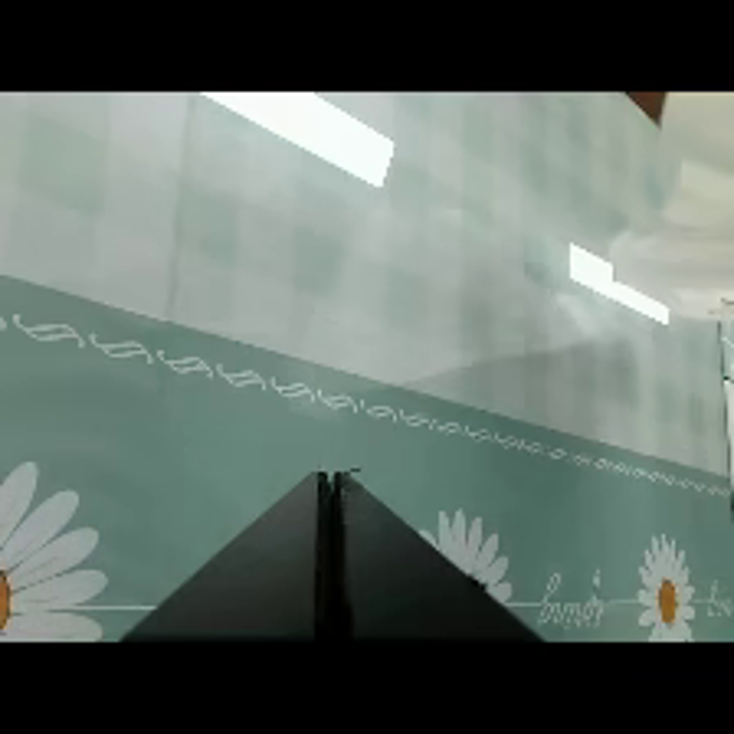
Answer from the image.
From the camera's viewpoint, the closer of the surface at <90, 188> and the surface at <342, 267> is the surface at <90, 188>.
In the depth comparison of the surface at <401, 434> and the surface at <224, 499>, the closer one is the surface at <224, 499>.
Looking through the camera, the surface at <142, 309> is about 14.6 inches away.
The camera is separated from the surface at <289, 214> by 17.6 inches.
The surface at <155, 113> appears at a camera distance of 15.4 inches.
